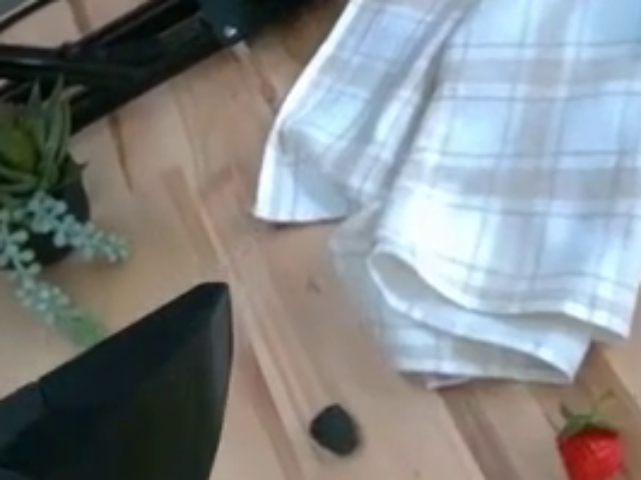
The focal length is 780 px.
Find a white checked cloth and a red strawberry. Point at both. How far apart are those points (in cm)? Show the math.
White checked cloth: pixel (478, 131), depth ≈ 49.6 cm
Red strawberry: pixel (591, 452), depth ≈ 37.2 cm
Gap across the image ≈ 16.5 cm
Depth gap = 49.6 - 37.2 = 12.4 cm
Total distance = √(gap across the image² + depth gap²) = √(16.5² + 12.4²) = 20.6 cm
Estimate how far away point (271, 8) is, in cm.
60.9
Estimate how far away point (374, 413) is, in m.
0.442
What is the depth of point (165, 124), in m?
0.601
